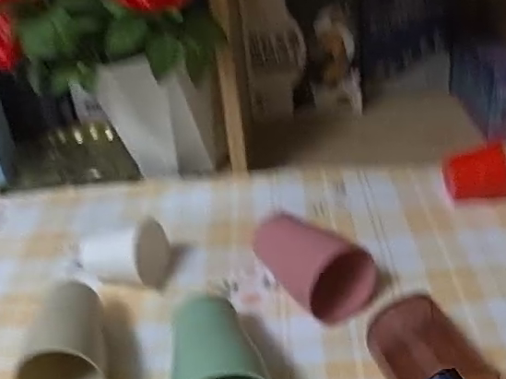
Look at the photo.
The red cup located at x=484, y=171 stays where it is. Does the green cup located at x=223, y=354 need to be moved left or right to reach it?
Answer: Right.
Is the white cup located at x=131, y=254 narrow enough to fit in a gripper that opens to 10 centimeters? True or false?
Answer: True.
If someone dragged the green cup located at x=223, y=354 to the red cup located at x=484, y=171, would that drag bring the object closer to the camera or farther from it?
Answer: Farther.
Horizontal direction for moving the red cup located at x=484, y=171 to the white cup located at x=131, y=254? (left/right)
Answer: Left.
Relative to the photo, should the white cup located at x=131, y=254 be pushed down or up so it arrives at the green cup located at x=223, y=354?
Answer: Down.
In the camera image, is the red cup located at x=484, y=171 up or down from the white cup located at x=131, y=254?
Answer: Up.
